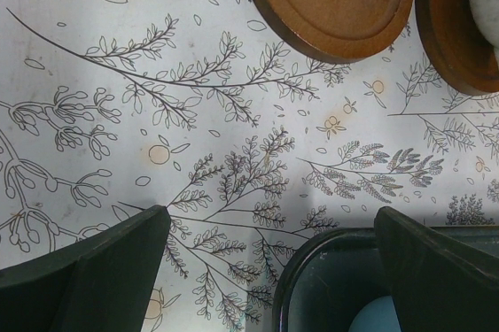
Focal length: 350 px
What's the approach-axis offset to the dark brown coaster located at (x=445, y=34) from the fingertips? About 12.8 cm along the axis.
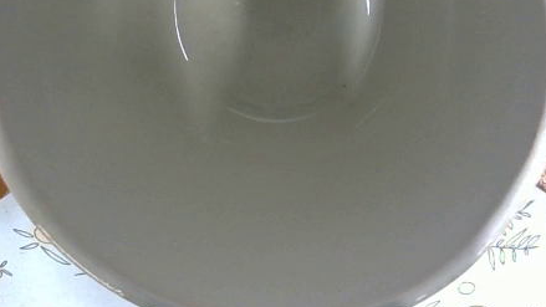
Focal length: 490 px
What's the approach-axis offset to the cream-white cup located at (x=264, y=91) from the fingertips? About 3.8 cm along the axis.
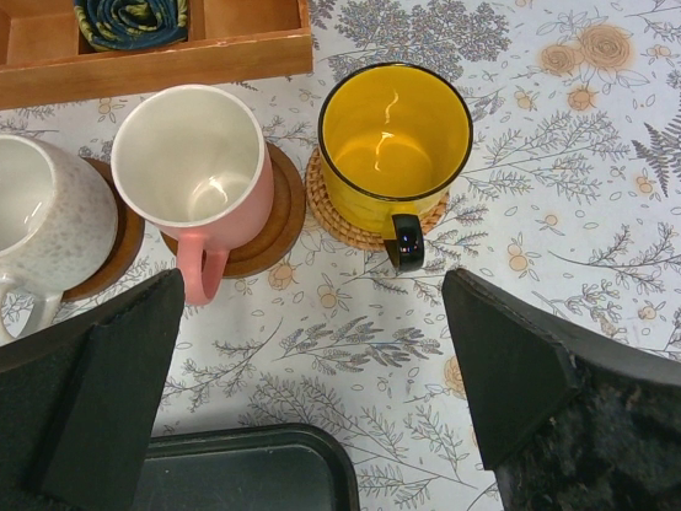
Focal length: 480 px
What's the approach-axis offset to the cream cup located at (x=10, y=210) from the fingertips? About 13.4 cm along the axis.
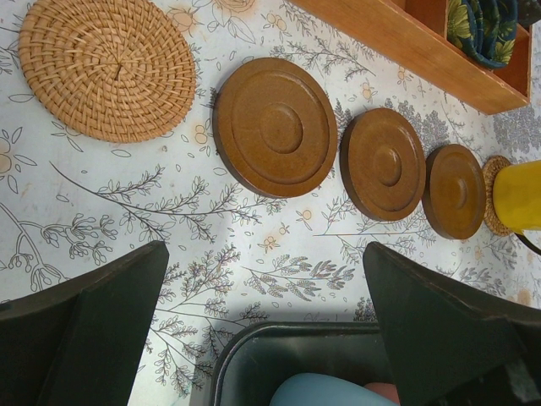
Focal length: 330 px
What's the approach-axis offset to the tan woven coaster located at (x=106, y=68) from the fingertips? About 11.0 cm along the axis.
